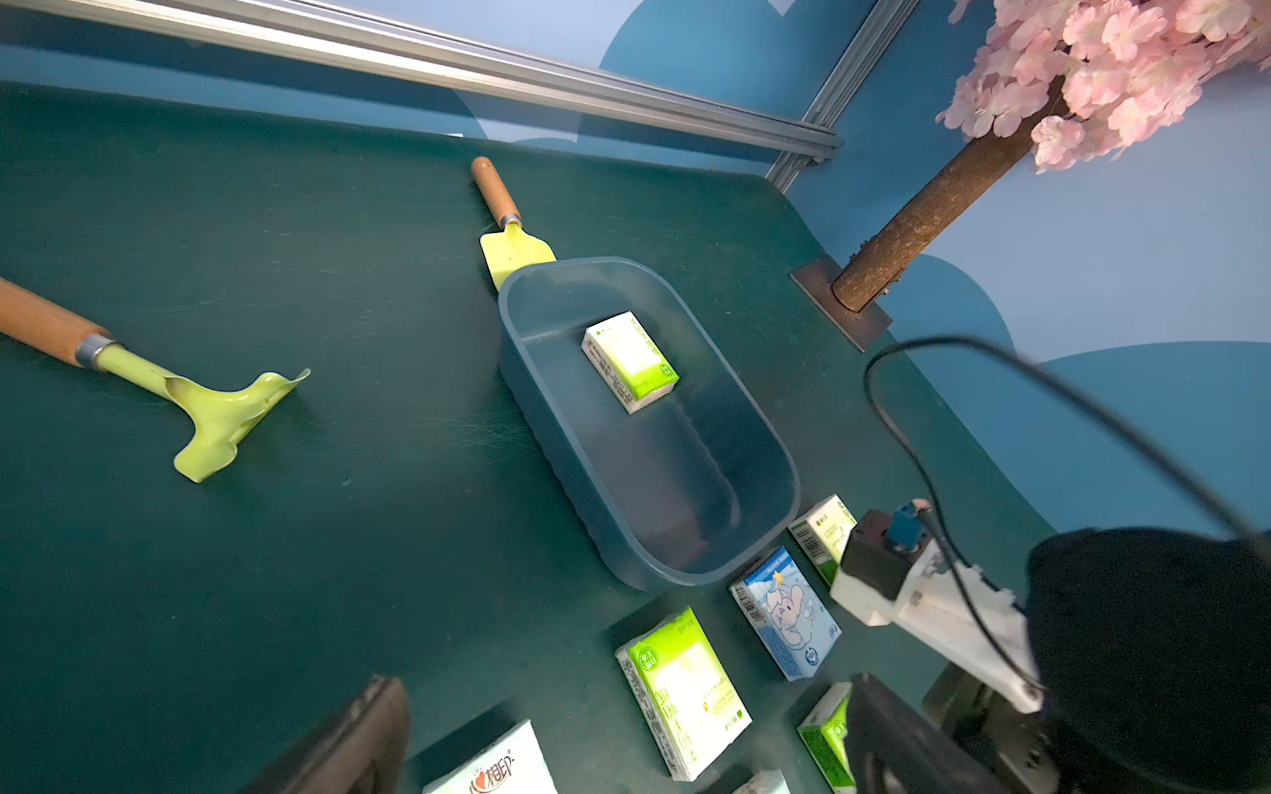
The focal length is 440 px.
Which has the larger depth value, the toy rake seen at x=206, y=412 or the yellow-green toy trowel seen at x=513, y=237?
The yellow-green toy trowel
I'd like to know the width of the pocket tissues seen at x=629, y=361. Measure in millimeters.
51 millimeters
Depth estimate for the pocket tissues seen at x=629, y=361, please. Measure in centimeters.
35.7 centimeters
